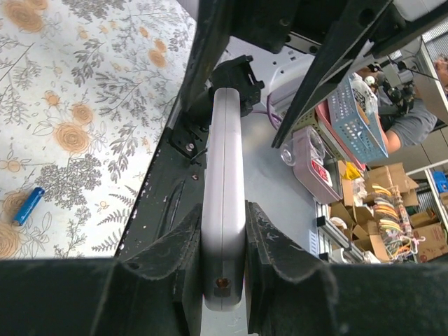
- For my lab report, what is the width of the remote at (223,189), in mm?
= 16
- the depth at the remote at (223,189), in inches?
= 4.8
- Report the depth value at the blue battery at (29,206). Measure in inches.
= 11.8
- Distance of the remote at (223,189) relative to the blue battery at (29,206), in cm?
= 27.1
